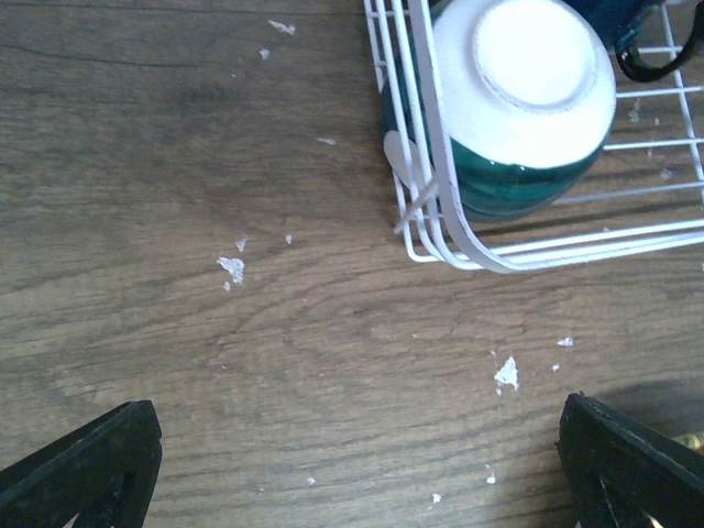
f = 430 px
Which is the more faraway one, the spot at 558,154 or the spot at 679,34?
Answer:
the spot at 679,34
How far is the spot at 78,449 located from the spot at 636,173? (in centimeters)
Answer:
~32.1 cm
how far away is the spot at 420,268 from the camera in this shot
(in centimeters)
Answer:
~24.2 cm
